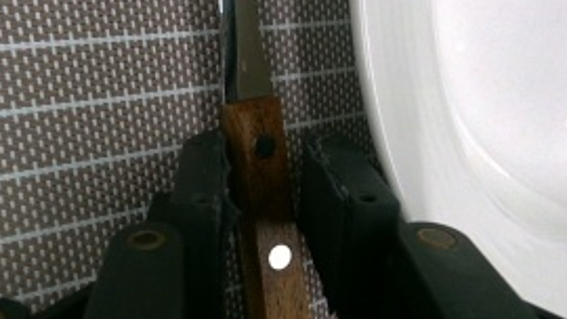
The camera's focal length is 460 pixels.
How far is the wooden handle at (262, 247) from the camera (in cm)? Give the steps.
Real size ≈ 1.2 cm
Endpoints: (241, 250), (299, 242)
Size in the image = √((299 - 241)² + (250 - 242)²) = 59 px
Distance from the camera = focal length × real size / size in the image = 460 × 1.2 / 59 = 9.4 cm
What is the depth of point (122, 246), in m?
0.065
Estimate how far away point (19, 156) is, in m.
0.092
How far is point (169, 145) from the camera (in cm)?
10.5
